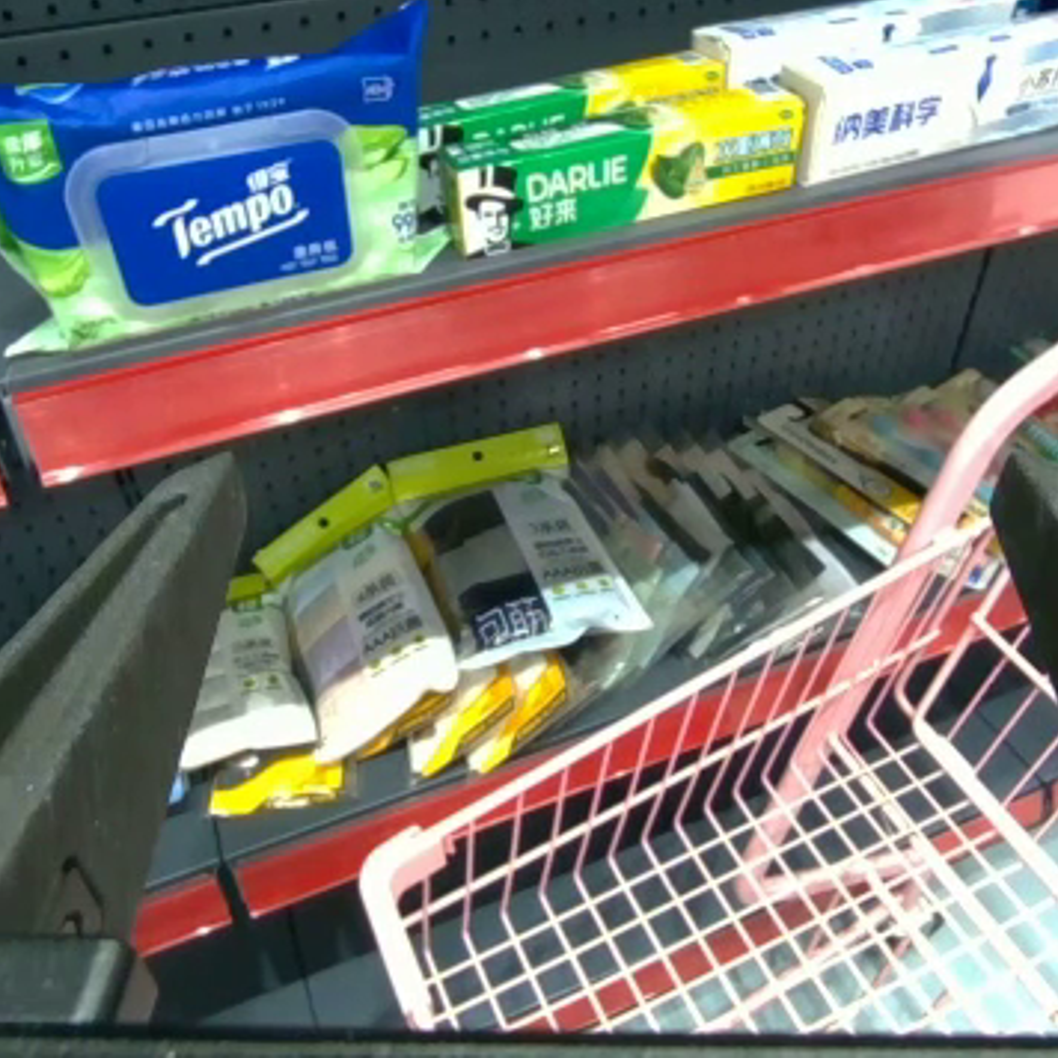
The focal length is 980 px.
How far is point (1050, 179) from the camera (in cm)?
59.1
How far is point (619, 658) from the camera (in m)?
0.82
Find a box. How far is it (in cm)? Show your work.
Position in the image: (545, 185)
Endpoints: (615, 114), (638, 218)
Size in pixels = sqrt((638 - 615)**2 + (218 - 114)**2) = 107 px
Real size ~ 5.2 cm
Depth = focal length * real size / size in pixels = 980 * 5.2 / 107 = 47.6 cm
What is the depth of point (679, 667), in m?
0.86
